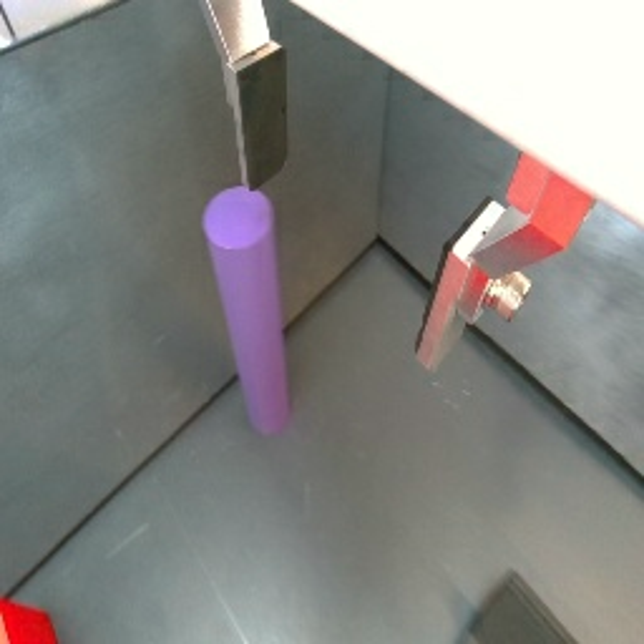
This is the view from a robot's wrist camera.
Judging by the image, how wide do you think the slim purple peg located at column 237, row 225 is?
Somewhere near 3.0 centimeters.

